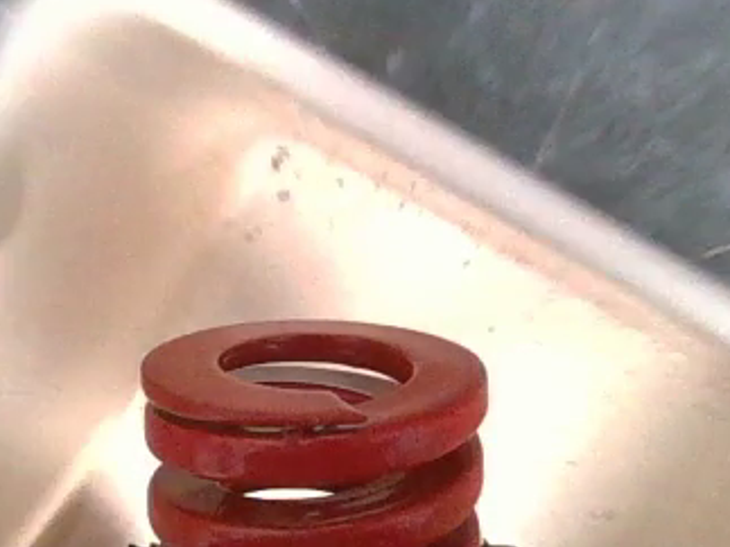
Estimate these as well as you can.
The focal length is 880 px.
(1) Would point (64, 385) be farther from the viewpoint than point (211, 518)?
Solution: yes
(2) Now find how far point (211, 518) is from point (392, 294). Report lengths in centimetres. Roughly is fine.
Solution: 6
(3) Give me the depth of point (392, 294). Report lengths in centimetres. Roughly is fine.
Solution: 13
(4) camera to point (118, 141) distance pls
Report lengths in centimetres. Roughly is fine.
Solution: 13
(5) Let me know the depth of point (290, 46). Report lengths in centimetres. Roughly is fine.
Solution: 13
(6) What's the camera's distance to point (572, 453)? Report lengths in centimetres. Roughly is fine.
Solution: 13
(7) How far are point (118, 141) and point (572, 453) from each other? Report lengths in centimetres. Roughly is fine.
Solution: 8
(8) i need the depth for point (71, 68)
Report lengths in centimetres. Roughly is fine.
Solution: 13
